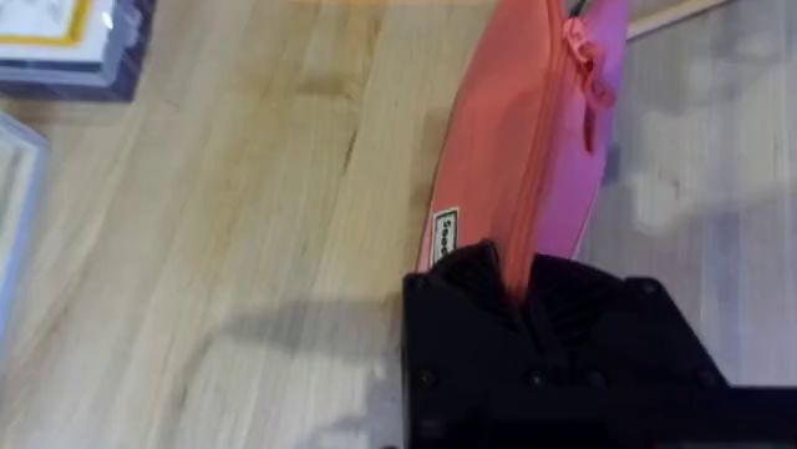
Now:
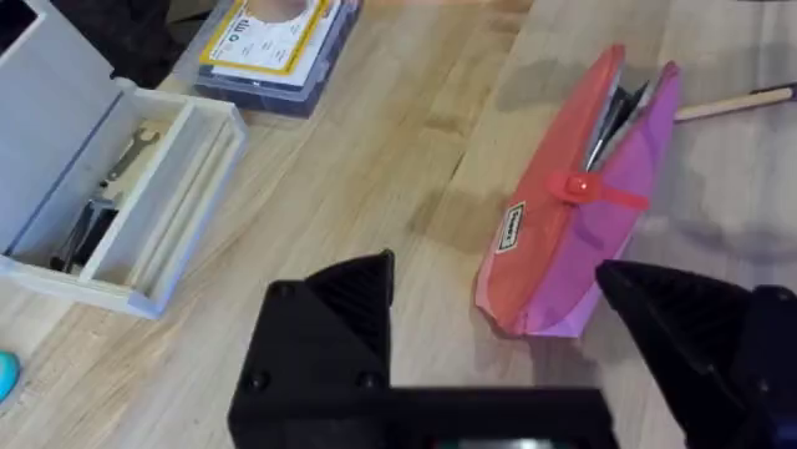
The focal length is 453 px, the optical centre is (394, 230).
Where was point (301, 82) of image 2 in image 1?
[99, 56]
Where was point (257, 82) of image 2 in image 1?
[30, 64]
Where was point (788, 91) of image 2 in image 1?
out of view
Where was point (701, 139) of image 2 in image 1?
[648, 63]
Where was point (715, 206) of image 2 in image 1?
[669, 155]
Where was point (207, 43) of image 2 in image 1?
out of view
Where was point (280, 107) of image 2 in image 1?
[82, 94]
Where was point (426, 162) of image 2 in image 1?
[309, 149]
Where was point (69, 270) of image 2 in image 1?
out of view
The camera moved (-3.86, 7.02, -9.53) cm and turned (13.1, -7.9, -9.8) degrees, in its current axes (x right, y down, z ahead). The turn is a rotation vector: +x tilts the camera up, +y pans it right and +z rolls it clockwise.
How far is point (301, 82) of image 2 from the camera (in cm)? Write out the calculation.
In image 1: (99, 56)
Lens distortion: small
Corrected for the turn = (99, 56) rotated by (-13.1, 7.9, 9.8) degrees = (217, 139)
Disparity in x = 217 - 301 = -84 px
Pixels from centre = 217 - 394 = -177 px
Depth = (focal length * move right - pixels from centre * move ahead) / disparity = (453 * (-3.86) - (-177) * (-9.53)) / (-84) = (-1748.58 - 1686.81) / (-84) = -3435.39 / (-84) = 40.9 cm
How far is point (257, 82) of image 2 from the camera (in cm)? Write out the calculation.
In image 1: (30, 64)
Lens distortion: small
Corrected for the turn = (30, 64) rotated by (-13.1, 7.9, 9.8) degrees = (161, 138)
Disparity in x = 161 - 257 = -96 px
Pixels from centre = 161 - 394 = -233 px
Depth = (focal length * move right - pixels from centre * move ahead) / disparity = (453 * (-3.86) - (-233) * (-9.53)) / (-96) = (-1748.58 - 2220.49) / (-96) = -3969.07 / (-96) = 41.3 cm
